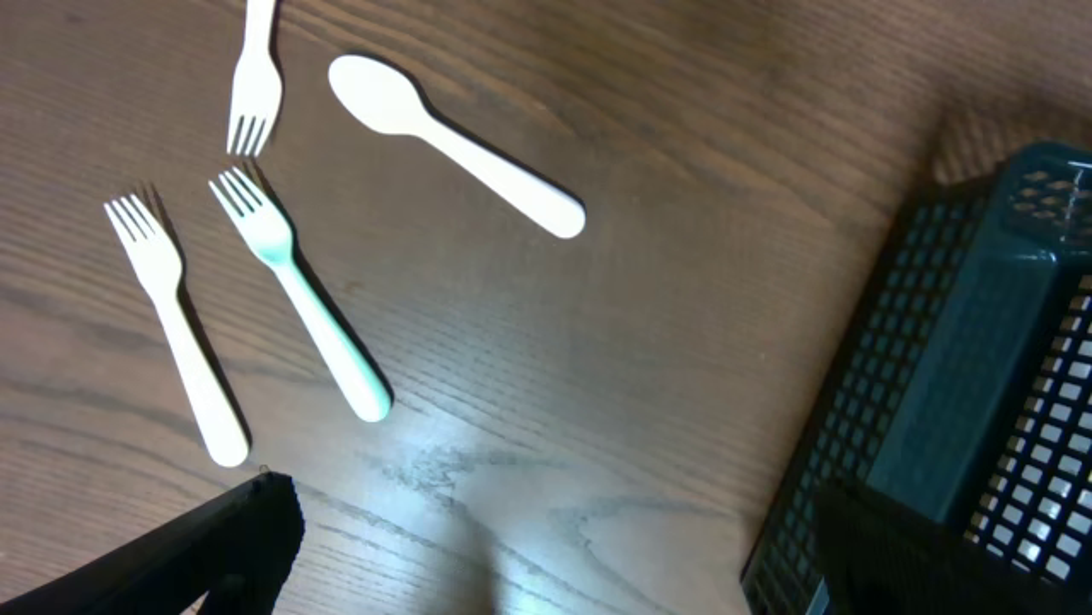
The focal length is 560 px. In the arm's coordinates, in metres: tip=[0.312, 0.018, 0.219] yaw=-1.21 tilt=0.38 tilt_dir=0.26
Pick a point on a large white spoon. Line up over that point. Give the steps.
Large white spoon: pixel (377, 93)
Spot straight below the gripper: (531, 335)
Error right in the image ≈ -0.086 m
Error up in the image ≈ 0.135 m
Image right, in the arm's axes = (cos(yaw), sin(yaw)) = (cos(-1.21), sin(-1.21)) = (0.353, -0.936)
Image up, in the arm's axes = (-sin(yaw), cos(yaw)) = (0.936, 0.353)
Move = error right × image right + error up × image up = -0.086 × (0.353, -0.936) + 0.135 × (0.936, 0.353) = (0.096, 0.128) m
New position = tip + move = (0.312, 0.018) + (0.096, 0.128) = (0.408, 0.146) m
Distance to move = √(0.096² + 0.128²) = 0.160 m
Lined up before the move (within 0.02 m)? 0.160 ≥ 0.02, so no
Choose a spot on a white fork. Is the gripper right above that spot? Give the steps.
White fork: pixel (149, 246)
Spot straight below the gripper: (531, 335)
Error right in the image ≈ -0.217 m
Error up in the image ≈ 0.050 m
Image right, in the arm's axes = (cos(yaw), sin(yaw)) = (cos(-1.21), sin(-1.21)) = (0.353, -0.936)
Image up, in the arm's axes = (-sin(yaw), cos(yaw)) = (0.936, 0.353)
Move = error right × image right + error up × image up = -0.217 × (0.353, -0.936) + 0.050 × (0.936, 0.353) = (-0.030, 0.221) m
New position = tip + move = (0.312, 0.018) + (-0.030, 0.221) = (0.282, 0.239) m
Distance to move = √((-0.030)² + 0.221²) = 0.223 m
Lined up (within 0.02 m)? 0.223 ≥ 0.02, so no
